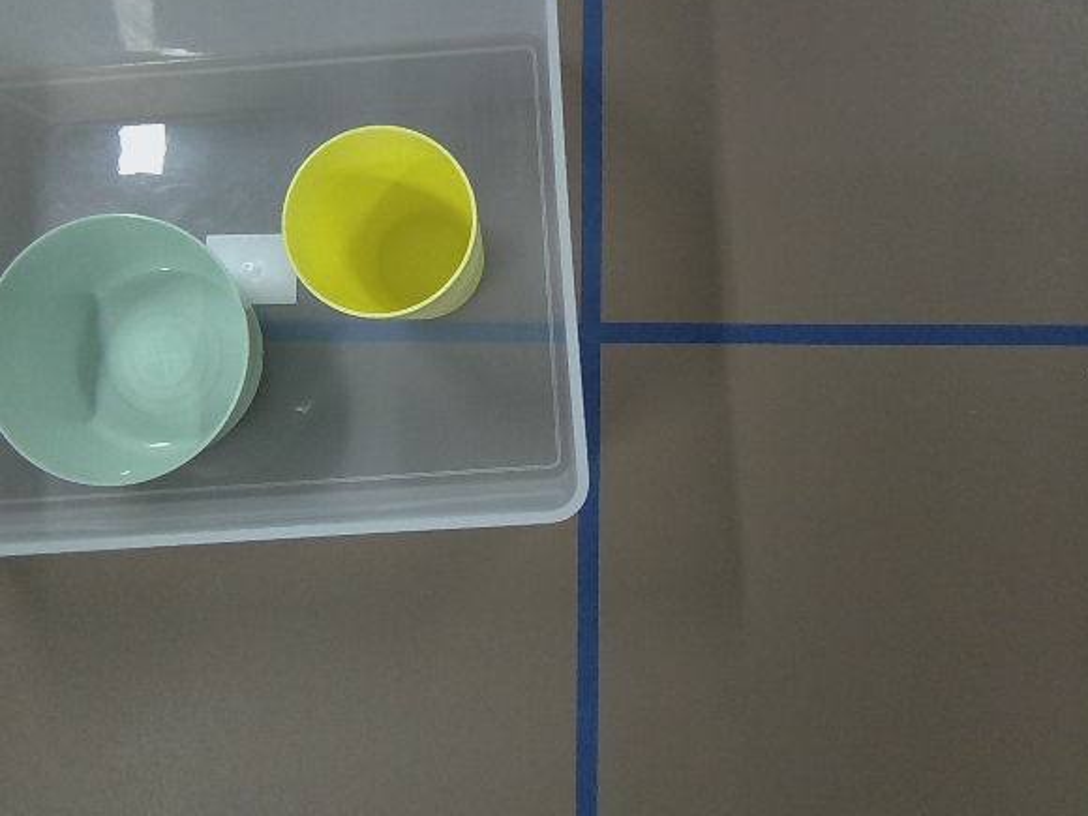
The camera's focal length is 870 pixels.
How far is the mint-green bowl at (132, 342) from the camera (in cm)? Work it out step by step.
True size ≈ 12.0 cm
Edge pixels: (131, 216), (131, 483)
Size in the image = 483 - 216 = 267 px
Depth = focal length · true size / size in the image = 870 · 12.0 / 267 = 39.1 cm
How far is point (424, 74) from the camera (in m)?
0.434
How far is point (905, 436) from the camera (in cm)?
41.8
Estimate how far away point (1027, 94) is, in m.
0.429
